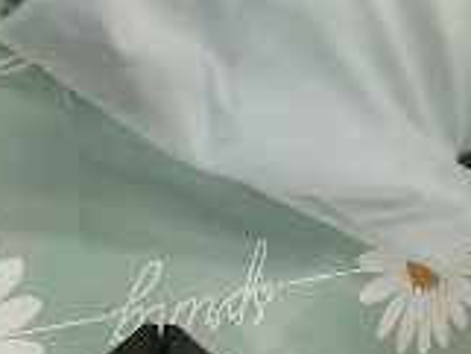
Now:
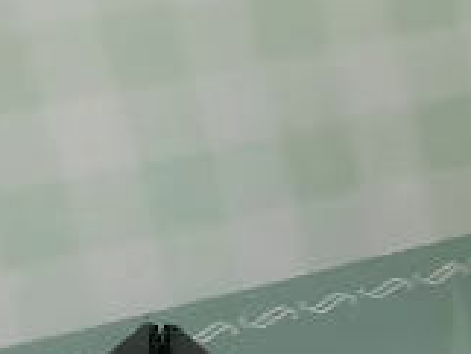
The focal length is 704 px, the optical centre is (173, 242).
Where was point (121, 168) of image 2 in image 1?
out of view
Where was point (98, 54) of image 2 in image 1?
out of view
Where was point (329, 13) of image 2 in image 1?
out of view
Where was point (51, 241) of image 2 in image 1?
out of view
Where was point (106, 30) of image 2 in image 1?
out of view
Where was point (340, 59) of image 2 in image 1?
out of view
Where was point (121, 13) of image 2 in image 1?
out of view
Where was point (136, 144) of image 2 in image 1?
out of view
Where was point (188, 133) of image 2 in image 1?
out of view
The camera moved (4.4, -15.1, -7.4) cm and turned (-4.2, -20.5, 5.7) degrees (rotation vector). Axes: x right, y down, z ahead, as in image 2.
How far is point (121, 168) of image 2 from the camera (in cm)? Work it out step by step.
Same point in image 1: out of view, so can't triangulate
Estimated depth: about 35.2 cm
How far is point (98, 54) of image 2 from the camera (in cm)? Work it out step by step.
Same point in image 1: out of view, so can't triangulate
Estimated depth: about 34.6 cm
